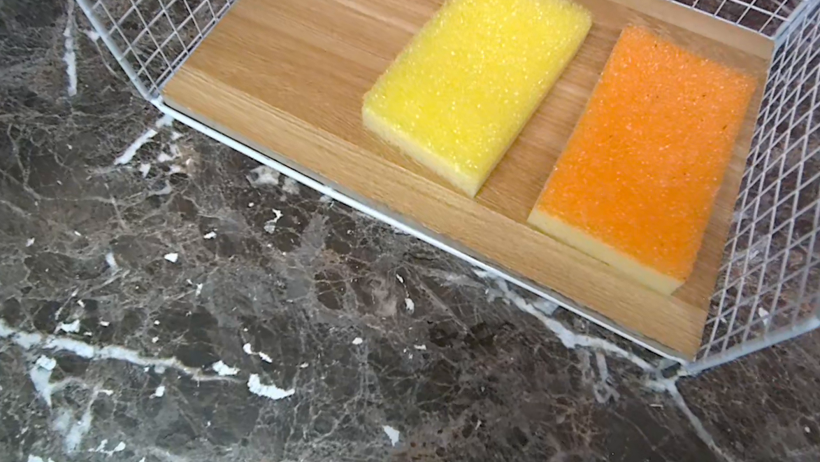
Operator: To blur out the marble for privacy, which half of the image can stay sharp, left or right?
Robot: right
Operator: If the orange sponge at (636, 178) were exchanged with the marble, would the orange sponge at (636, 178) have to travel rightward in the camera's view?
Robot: no
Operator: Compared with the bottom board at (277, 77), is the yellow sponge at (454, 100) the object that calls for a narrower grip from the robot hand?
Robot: yes
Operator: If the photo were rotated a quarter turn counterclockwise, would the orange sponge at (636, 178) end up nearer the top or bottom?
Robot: top
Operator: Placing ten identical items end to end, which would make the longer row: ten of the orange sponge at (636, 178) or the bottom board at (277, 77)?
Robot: the bottom board
